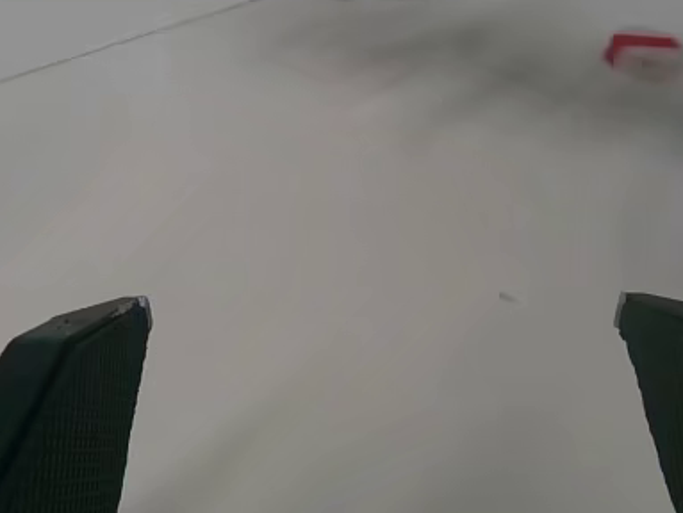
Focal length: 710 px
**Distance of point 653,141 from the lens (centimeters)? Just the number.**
31.2

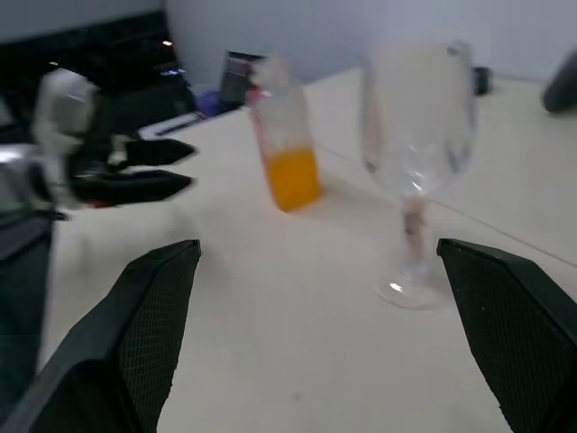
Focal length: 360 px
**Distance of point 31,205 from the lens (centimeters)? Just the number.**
32.3

